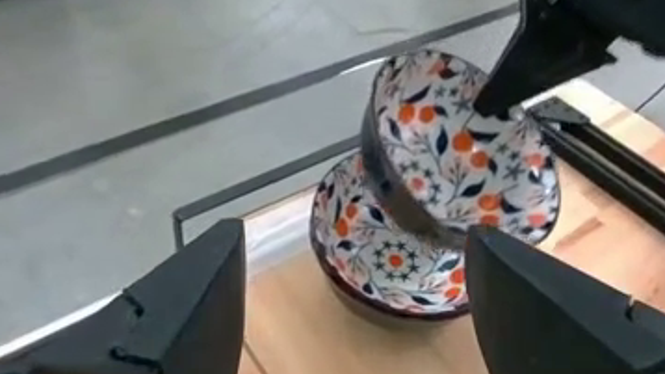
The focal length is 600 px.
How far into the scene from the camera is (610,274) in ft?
2.15

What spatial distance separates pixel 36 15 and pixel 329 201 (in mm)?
2170

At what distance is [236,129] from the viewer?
1877 millimetres

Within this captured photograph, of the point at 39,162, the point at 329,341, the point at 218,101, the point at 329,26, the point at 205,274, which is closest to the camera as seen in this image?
the point at 205,274

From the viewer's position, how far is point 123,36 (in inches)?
83.81

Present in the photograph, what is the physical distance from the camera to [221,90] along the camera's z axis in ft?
6.56

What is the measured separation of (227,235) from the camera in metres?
0.10

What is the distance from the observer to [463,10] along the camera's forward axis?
261.9 cm

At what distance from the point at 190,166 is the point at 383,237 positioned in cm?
142.1

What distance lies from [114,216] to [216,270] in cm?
158.8

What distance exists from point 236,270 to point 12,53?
7.265 ft

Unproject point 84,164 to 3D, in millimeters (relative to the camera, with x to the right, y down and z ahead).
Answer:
(-705, -63, 1676)

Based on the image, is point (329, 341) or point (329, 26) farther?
point (329, 26)

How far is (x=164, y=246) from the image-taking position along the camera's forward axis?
1.53m

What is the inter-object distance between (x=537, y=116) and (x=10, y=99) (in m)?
1.64

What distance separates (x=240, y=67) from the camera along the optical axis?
6.881 feet

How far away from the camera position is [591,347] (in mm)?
70

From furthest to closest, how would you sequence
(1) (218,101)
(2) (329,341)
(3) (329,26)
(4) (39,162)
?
(3) (329,26) → (1) (218,101) → (4) (39,162) → (2) (329,341)

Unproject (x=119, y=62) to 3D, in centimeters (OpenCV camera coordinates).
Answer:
(-73.5, -42.9, 202.1)

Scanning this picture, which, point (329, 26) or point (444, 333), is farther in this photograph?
point (329, 26)

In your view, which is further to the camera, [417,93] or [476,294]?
[417,93]

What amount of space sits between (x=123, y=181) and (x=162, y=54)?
630 mm

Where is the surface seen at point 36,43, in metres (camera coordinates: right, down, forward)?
(-1.036, -0.499, 2.023)
